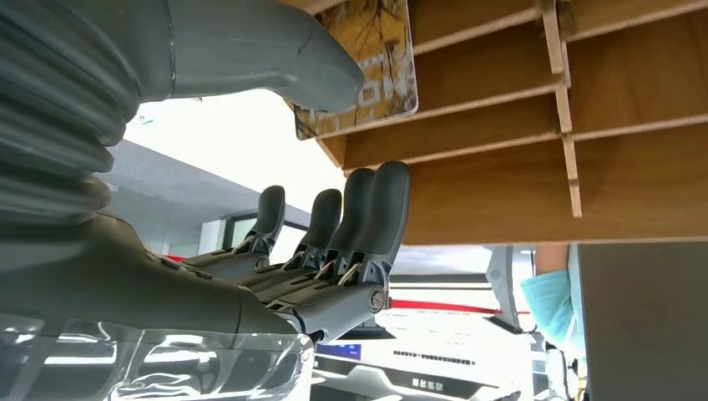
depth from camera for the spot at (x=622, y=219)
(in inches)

6.5 inches from the camera.

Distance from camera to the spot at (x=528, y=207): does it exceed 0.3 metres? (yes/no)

no

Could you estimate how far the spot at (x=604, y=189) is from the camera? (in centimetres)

Depth: 17.4 centimetres.

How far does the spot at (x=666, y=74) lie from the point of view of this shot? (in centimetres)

13.0 centimetres, roughly.

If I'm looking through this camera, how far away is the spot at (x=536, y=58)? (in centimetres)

The camera is 13.1 centimetres from the spot at (x=536, y=58).

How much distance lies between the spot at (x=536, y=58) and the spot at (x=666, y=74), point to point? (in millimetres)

Best guess: 47 millimetres.

